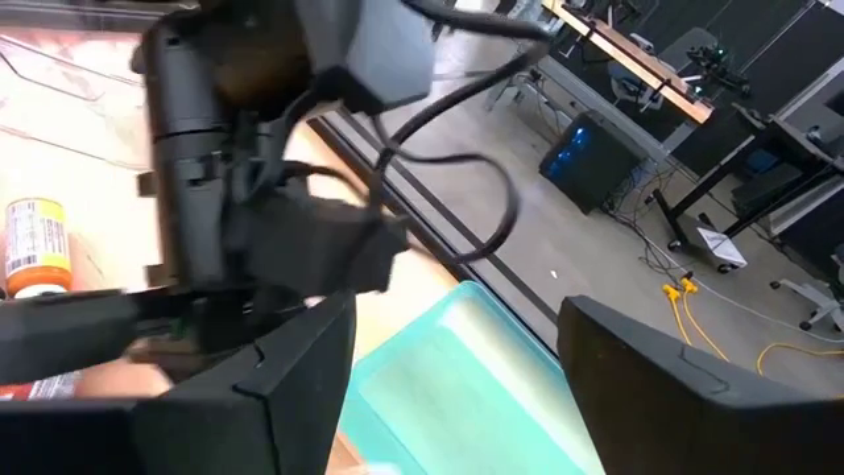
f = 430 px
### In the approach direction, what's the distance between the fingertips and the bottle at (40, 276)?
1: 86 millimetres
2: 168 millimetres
2

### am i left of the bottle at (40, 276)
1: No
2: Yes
1

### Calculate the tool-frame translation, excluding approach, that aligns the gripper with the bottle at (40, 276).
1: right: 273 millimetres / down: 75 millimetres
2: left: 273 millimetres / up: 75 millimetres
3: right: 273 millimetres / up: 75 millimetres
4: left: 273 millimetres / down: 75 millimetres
4

